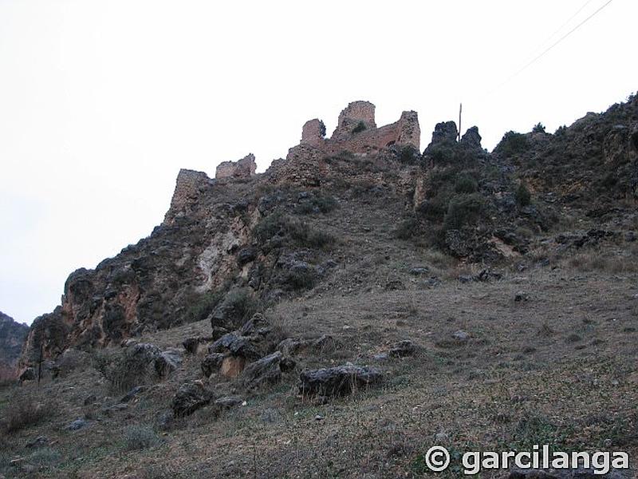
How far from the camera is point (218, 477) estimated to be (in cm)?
490

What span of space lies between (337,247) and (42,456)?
1089 centimetres

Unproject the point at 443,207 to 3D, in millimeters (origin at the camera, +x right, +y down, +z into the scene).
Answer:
(3903, -1016, 17719)

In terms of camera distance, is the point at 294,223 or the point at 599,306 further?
the point at 294,223

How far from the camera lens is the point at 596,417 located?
14.8 feet

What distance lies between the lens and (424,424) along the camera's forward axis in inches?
205

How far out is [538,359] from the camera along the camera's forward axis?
23.6 feet

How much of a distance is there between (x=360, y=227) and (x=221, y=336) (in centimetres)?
843

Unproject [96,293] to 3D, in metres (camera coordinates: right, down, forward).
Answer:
(-9.05, 2.19, 22.95)

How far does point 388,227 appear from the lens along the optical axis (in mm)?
18812

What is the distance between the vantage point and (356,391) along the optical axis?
23.3 ft

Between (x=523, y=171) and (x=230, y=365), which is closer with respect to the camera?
(x=230, y=365)

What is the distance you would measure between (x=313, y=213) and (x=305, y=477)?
15565mm

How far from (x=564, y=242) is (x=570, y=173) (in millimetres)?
5112

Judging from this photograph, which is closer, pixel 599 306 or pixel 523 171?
pixel 599 306

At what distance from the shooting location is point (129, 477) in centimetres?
535

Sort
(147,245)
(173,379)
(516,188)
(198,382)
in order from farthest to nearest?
1. (147,245)
2. (516,188)
3. (173,379)
4. (198,382)

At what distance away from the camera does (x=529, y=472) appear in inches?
145

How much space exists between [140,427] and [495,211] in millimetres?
12021

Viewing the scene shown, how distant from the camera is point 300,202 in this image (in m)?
20.3

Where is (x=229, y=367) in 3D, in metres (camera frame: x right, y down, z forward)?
(-1.49, 2.12, 9.33)

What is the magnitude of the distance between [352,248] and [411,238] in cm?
211

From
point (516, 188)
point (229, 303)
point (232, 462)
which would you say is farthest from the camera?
point (516, 188)
